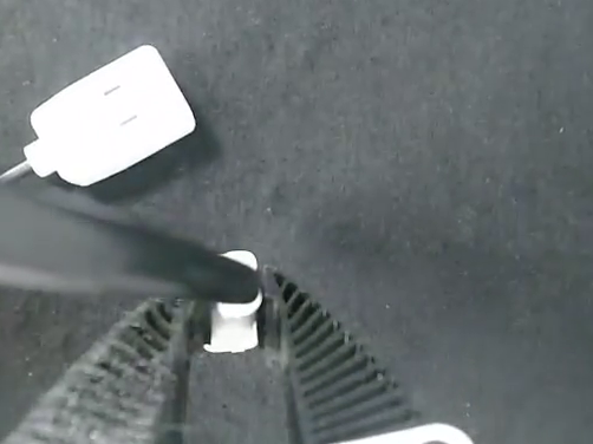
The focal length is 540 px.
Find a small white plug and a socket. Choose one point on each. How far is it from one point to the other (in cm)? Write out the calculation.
Small white plug: pixel (232, 314), depth ≈ 12.1 cm
Socket: pixel (111, 117), depth ≈ 17.4 cm
Gap in the image plane ≈ 6.9 cm
Depth gap = 17.4 - 12.1 = 5.3 cm
Total distance = √(gap in the image plane² + depth gap²) = √(6.9² + 5.3²) = 8.7 cm
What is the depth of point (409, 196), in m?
0.20
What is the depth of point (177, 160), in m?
0.20
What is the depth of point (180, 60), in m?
0.20
